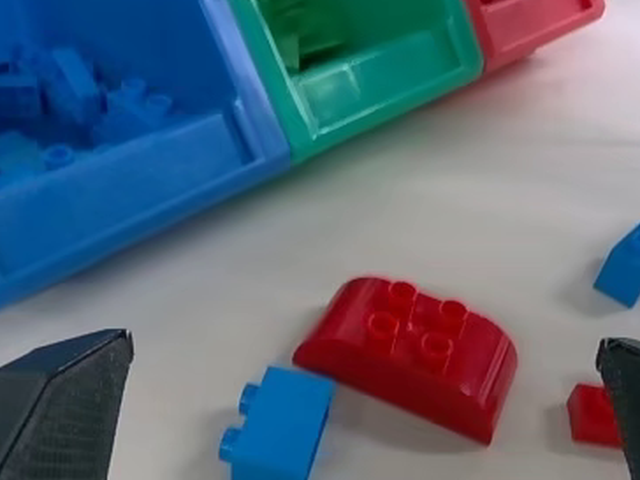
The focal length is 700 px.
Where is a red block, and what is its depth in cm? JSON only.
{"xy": [414, 350], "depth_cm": 20.0}
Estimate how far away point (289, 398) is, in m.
0.189
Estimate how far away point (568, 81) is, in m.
0.369
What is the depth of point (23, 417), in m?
0.069
